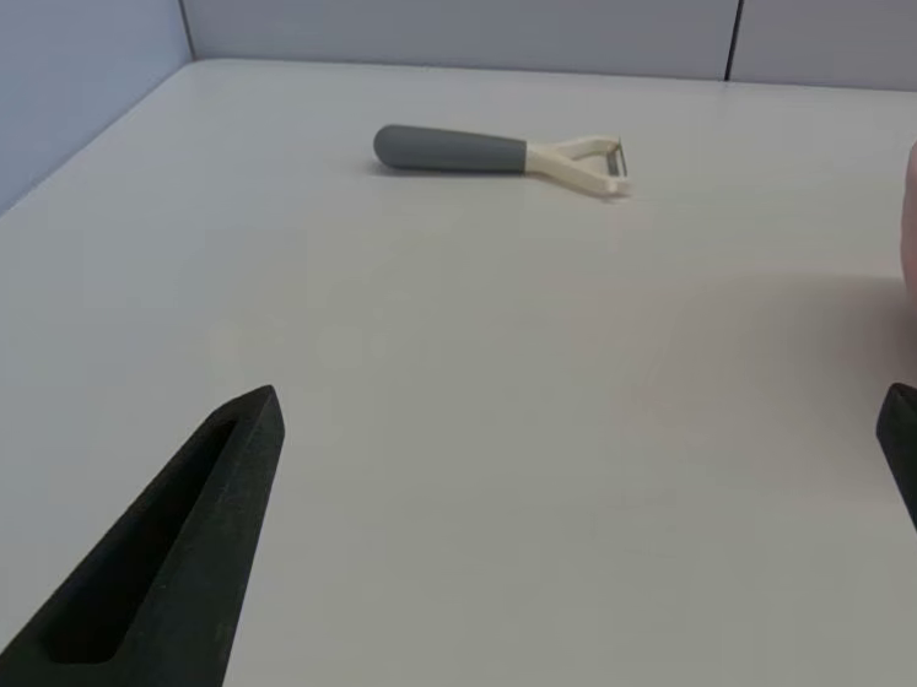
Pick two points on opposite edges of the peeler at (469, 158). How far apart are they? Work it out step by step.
Real size ≈ 14.4 cm
Opposite edges: (376, 154), (625, 166)
Size in pixels = sqrt((625 - 376)^2 + (166 - 154)^2) = 249 px
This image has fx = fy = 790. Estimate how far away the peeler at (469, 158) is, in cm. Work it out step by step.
Depth = focal length * real size / size in pixels = 790 * 14.4 / 249 = 45.7 cm
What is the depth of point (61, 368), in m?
0.31
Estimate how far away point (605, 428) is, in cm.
29.2
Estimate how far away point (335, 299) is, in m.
0.35
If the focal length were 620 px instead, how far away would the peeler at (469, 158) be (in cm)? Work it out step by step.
Depth = focal length * real size / size in pixels = 620 * 14.4 / 249 = 35.9 cm
